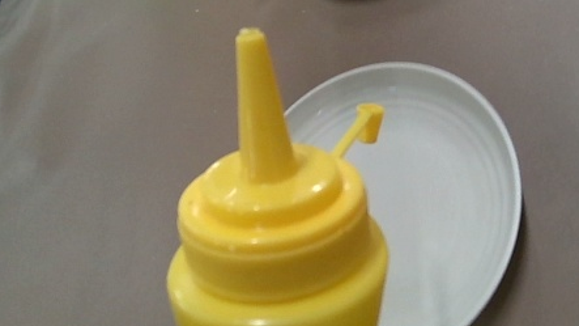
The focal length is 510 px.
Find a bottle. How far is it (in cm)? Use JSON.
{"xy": [276, 284], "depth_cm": 8.8}
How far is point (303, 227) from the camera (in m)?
0.090
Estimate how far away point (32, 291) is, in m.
0.476
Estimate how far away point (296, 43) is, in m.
0.448
